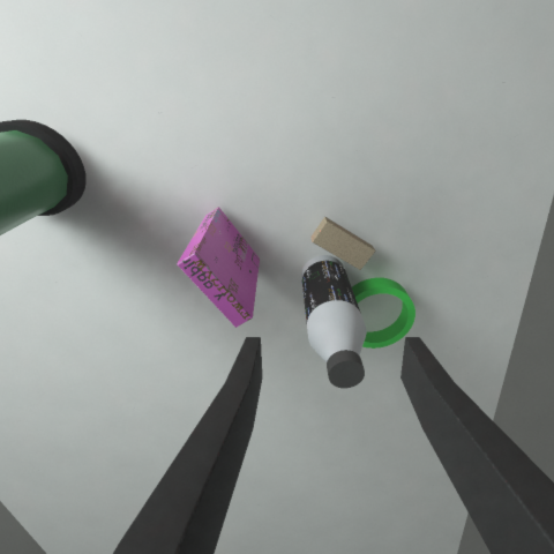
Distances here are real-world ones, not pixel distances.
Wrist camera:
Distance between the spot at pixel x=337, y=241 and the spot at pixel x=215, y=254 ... 6 inches
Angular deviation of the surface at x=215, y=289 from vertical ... 89°
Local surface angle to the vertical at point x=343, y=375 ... 90°
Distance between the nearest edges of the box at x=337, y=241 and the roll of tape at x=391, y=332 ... 1 inch
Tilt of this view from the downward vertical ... 28°
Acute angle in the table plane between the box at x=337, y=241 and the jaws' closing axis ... 33°
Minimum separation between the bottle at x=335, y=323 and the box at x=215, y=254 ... 2 inches
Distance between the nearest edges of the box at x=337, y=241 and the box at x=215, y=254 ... 3 inches
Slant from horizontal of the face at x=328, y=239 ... 0°
